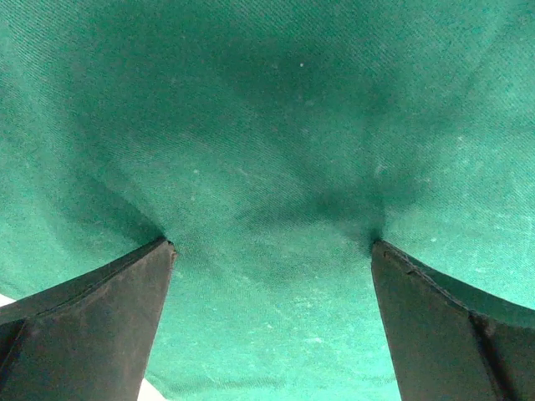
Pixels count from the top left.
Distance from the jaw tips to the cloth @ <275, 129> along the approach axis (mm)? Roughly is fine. Approx. 10 mm.
